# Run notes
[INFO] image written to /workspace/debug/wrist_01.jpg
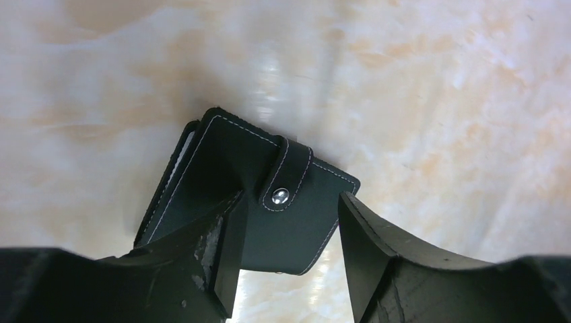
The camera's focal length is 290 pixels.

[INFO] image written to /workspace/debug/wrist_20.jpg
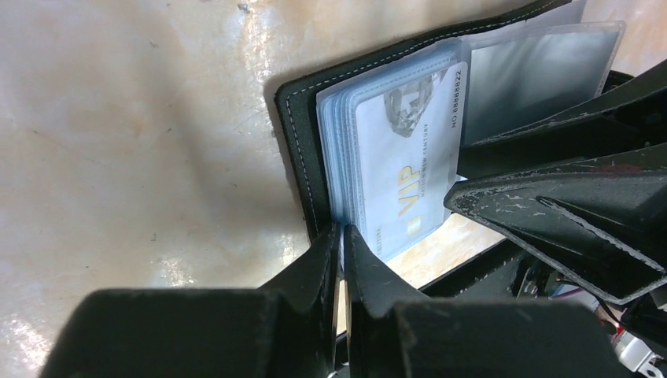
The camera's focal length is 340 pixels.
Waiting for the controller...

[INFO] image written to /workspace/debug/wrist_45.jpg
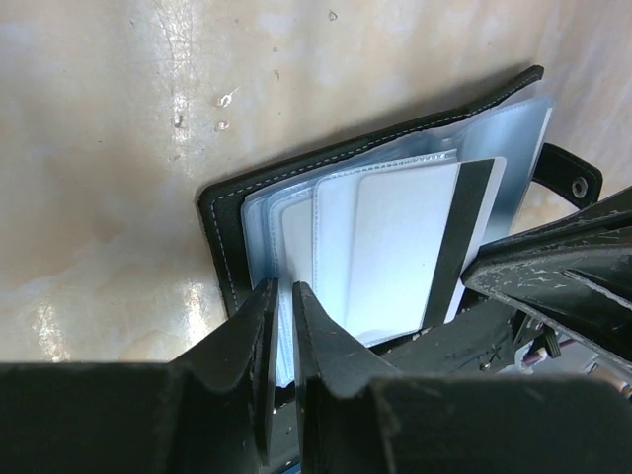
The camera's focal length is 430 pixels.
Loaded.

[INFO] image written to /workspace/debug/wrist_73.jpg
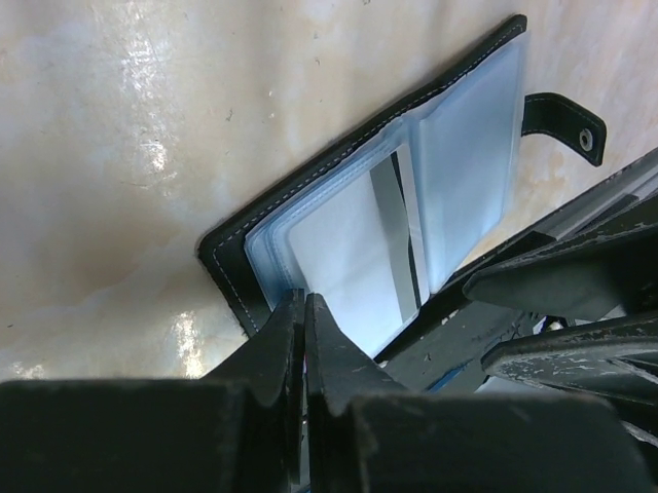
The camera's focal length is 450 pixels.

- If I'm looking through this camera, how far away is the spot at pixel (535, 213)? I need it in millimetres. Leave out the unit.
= 300
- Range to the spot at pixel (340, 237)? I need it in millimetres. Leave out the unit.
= 150
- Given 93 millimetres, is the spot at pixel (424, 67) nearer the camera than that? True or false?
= false
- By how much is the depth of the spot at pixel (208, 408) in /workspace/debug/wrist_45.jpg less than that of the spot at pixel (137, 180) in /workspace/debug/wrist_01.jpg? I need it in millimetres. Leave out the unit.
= 94
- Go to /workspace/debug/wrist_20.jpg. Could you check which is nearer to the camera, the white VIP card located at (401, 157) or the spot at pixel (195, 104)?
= spot at pixel (195, 104)
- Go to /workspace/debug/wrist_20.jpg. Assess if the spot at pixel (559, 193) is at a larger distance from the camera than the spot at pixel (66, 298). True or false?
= true
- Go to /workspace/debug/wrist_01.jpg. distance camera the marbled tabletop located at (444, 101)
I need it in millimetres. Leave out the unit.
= 209
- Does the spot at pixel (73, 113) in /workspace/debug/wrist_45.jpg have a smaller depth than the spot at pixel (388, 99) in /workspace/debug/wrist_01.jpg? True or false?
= true
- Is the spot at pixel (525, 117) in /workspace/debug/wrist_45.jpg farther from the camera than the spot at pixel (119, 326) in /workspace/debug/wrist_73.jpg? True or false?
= true
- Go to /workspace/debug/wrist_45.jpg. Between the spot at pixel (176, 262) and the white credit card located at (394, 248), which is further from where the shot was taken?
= white credit card located at (394, 248)
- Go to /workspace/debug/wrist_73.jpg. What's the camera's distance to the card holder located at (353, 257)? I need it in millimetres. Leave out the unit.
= 159
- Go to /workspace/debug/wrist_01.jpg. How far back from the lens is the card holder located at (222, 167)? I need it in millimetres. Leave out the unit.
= 139
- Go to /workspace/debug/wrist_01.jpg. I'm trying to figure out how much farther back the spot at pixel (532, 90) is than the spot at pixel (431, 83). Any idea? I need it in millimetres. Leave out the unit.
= 58
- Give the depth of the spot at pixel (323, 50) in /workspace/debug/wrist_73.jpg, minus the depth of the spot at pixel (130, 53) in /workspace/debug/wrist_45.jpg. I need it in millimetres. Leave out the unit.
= 30
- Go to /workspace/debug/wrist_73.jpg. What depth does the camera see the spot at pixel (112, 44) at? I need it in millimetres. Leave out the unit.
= 85
